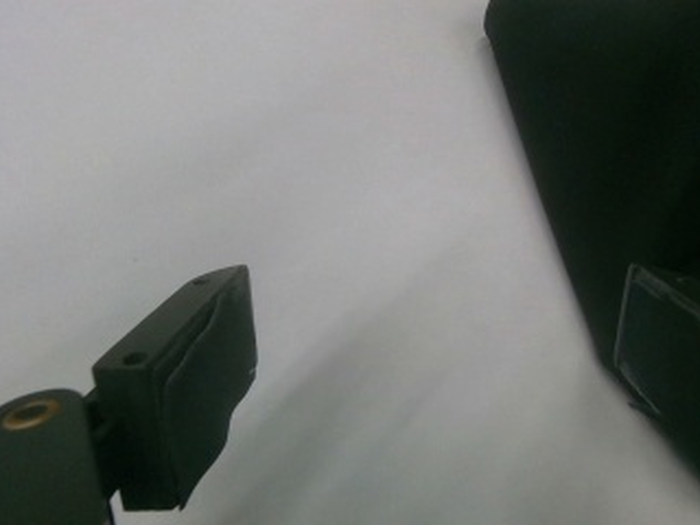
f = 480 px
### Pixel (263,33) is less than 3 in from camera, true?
Nope

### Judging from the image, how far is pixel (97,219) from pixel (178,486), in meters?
0.113 m

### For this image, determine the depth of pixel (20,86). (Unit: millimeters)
182 mm

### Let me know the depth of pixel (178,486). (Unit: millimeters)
71 mm

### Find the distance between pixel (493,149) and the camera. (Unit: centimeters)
18.5 cm

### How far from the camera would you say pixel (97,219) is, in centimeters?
15.8 cm

